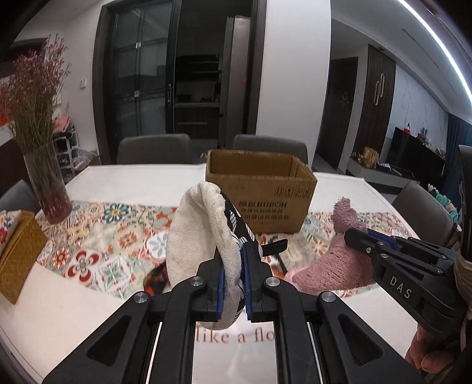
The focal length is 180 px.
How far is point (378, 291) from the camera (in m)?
0.278
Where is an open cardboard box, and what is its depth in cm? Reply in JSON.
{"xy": [259, 195], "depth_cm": 36.0}
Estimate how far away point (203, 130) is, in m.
3.254
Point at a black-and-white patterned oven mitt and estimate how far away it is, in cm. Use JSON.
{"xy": [200, 236], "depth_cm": 12.3}
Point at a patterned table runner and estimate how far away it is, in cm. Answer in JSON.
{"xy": [117, 236], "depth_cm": 37.6}
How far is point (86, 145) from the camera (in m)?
1.383
